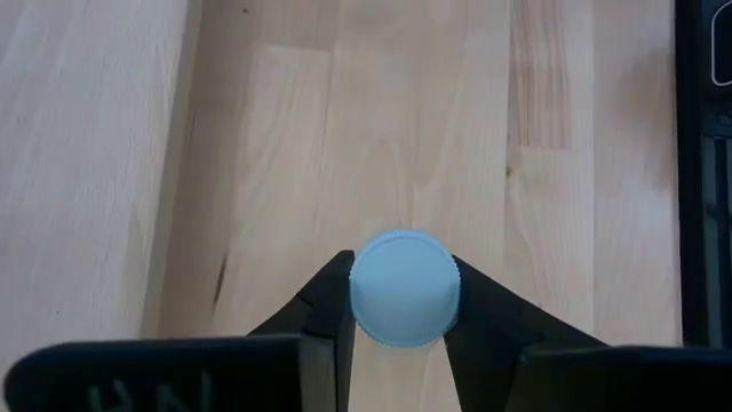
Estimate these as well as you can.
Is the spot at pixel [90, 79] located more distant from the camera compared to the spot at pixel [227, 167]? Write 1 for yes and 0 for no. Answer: 0
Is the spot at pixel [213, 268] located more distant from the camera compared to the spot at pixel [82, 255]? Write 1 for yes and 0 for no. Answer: 1
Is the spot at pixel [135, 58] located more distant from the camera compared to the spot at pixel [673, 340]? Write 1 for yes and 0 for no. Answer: 0
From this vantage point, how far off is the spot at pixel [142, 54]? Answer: 14.4 cm
